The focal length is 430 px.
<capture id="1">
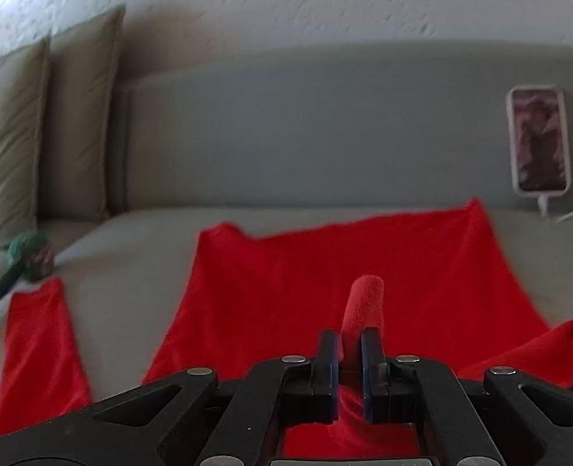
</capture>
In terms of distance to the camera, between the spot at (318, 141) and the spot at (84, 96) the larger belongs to the spot at (84, 96).
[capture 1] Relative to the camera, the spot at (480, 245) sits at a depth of 465 millimetres.
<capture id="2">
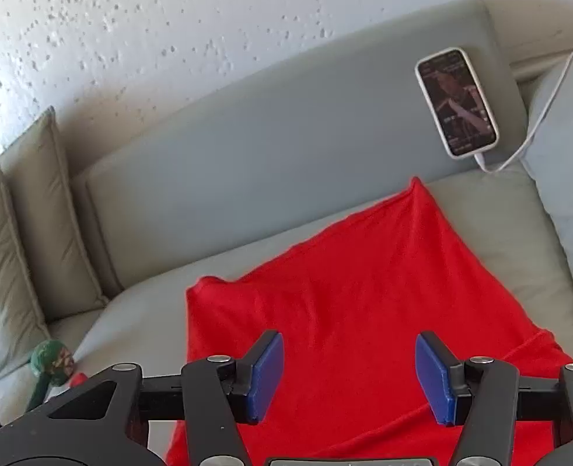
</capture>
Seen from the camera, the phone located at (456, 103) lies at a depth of 585 millimetres.
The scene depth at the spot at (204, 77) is 842 millimetres.
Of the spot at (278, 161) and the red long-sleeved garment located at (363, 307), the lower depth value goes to the red long-sleeved garment located at (363, 307).
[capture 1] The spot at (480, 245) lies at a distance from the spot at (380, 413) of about 427 millimetres.
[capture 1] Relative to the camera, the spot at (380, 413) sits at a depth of 90 millimetres.
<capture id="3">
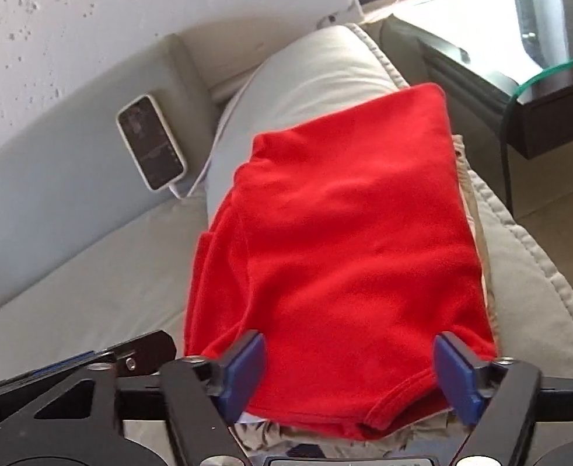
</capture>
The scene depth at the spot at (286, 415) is 227 millimetres.
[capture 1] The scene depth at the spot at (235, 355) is 386 millimetres.
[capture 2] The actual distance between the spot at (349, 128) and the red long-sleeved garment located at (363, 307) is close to 319 millimetres.
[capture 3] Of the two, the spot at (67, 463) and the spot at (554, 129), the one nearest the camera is the spot at (67, 463).
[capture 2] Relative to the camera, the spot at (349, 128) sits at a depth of 672 millimetres.
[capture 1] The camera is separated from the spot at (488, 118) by 572 millimetres.
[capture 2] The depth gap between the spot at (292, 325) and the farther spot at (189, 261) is 343 millimetres.
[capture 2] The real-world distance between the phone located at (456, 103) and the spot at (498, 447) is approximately 613 millimetres.
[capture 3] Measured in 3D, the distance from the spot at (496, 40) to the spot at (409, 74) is 257 millimetres.
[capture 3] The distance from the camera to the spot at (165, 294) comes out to 557 millimetres.
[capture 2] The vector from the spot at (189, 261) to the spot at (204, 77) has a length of 371 millimetres.
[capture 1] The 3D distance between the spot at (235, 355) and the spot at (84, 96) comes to 699 millimetres.
